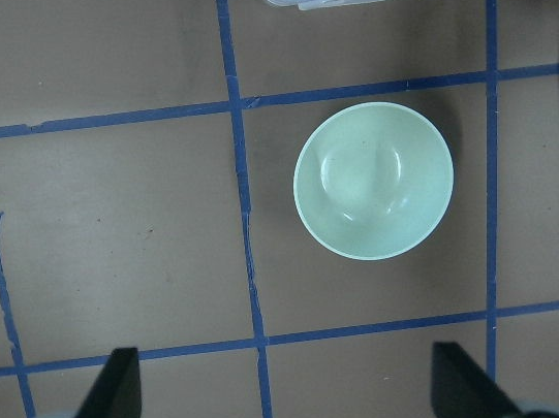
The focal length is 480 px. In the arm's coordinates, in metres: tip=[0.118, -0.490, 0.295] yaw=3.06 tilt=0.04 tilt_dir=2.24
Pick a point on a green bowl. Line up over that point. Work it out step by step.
Green bowl: pixel (374, 177)
Where the gripper would land: (250, 198)
Error right in the picture ≈ 0.117 m
Error up in the picture ≈ 0.018 m
Picture right, in the arm's axes = (cos(yaw), sin(yaw)) = (cos(3.06), sin(3.06)) = (-0.997, 0.082)
Picture up, in the arm's axes = (-sin(yaw), cos(yaw)) = (-0.082, -0.997)
Move = error right · picture right + error up · picture up = 0.117 · (-0.997, 0.082) + 0.018 · (-0.082, -0.997) = (-0.118, -0.008) m
Goal = tip + move = (0.118, -0.490) + (-0.118, -0.008) = (0.000, -0.498) m
Length of the move = √((-0.118)² + (-0.008)²) = 0.118 m
Lined up already (within 0.02 m)? 0.118 ≥ 0.02, so no
